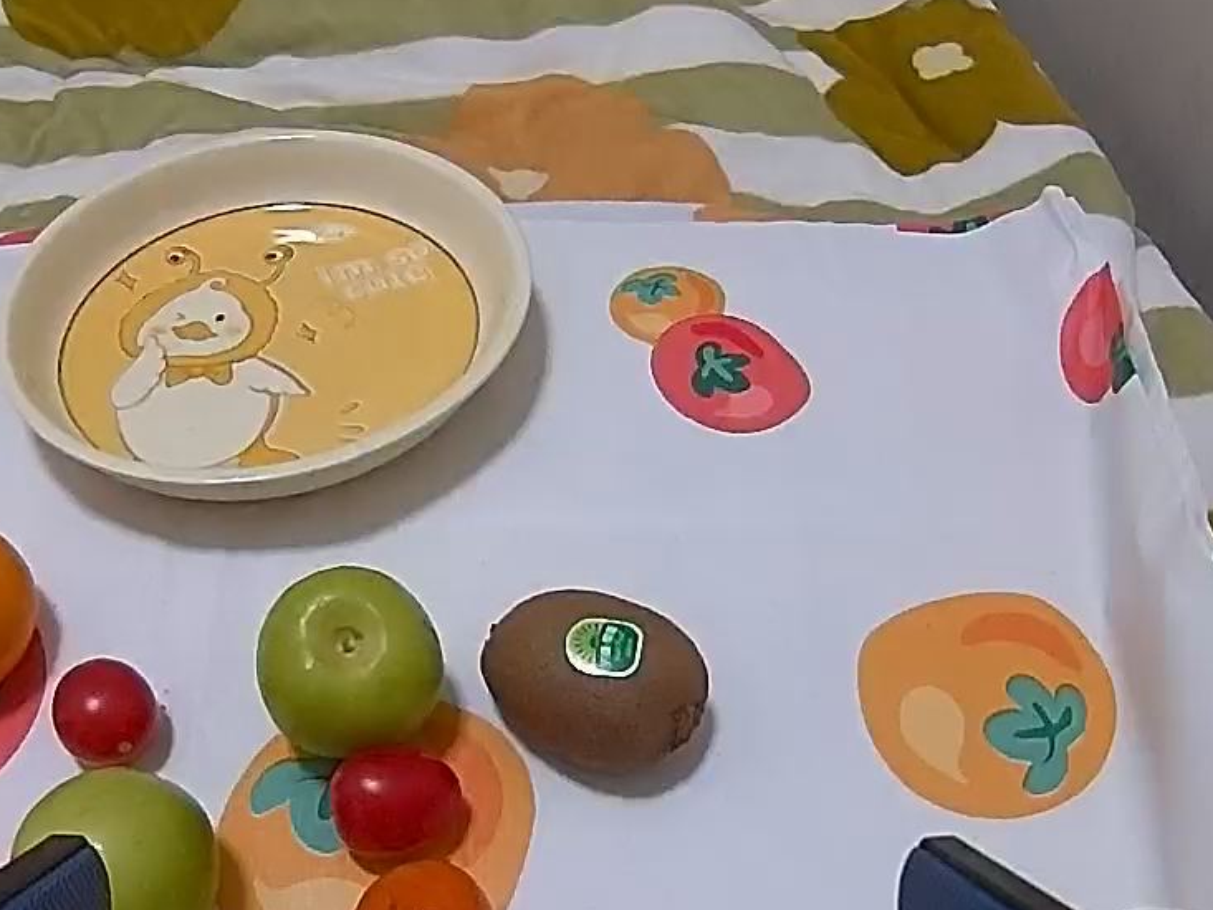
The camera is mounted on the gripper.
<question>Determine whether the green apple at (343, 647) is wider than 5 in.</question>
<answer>no</answer>
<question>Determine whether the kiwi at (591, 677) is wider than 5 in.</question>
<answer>no</answer>
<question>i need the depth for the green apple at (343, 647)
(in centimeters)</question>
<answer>I'd say 33.2 cm.</answer>
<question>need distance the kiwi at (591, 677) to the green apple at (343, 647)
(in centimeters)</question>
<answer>Roughly 6.7 cm in a straight line.</answer>
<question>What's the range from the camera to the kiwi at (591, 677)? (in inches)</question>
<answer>It's 13.1 in away.</answer>
